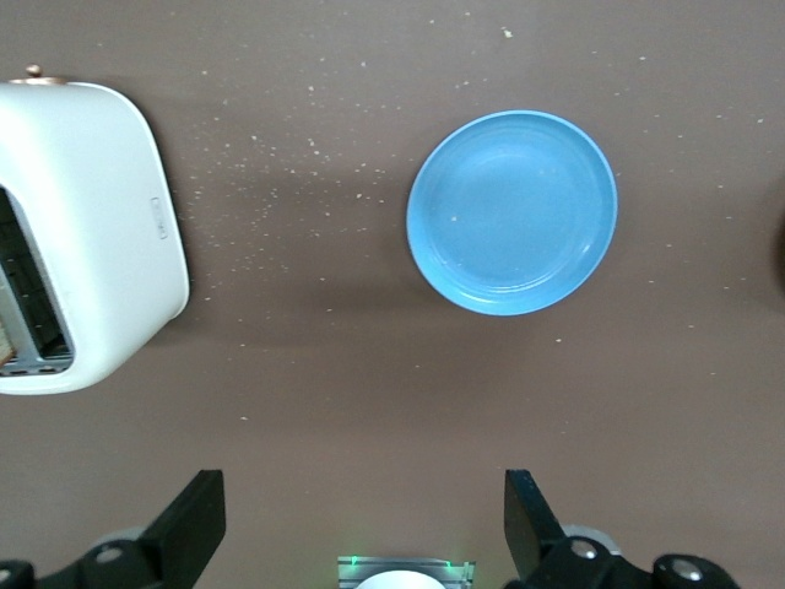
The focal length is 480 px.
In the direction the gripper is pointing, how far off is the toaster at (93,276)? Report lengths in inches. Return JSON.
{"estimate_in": 7.1}
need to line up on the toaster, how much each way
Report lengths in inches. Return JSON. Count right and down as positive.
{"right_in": -8.2, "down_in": -2.5}
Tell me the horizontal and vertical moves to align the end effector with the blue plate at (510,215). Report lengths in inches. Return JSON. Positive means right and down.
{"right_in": 4.8, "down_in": -4.7}
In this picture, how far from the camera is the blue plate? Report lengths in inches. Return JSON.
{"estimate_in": 18.5}
